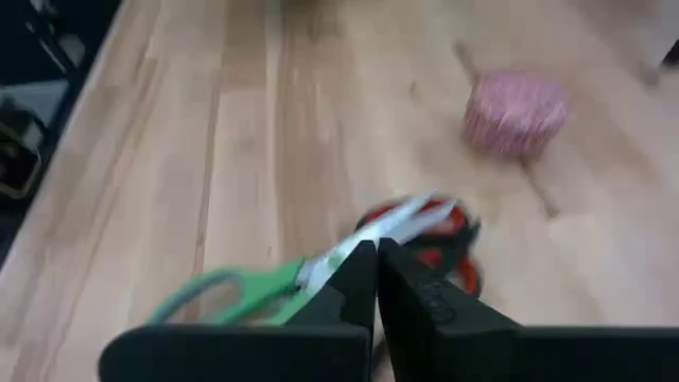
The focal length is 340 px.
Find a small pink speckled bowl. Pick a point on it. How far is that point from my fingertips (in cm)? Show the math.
Where the fingertips would meet: at (374, 252), depth ≈ 10.9 cm
Small pink speckled bowl: at (517, 113), depth ≈ 21.9 cm
Ahead = object depth − fingertip depth = 21.9 − 10.9 = 11.0 cm
Right of the fingertips ≈ 10.2 cm
Down from the fingertips ≈ -7.0 cm
Straight-line distance = √(ahead² + right² + down²) = √(11.0² + 10.2² + (-7.0)²) = 16.6 cm
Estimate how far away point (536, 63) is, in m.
0.304
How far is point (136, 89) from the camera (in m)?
0.330
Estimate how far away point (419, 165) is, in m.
0.252
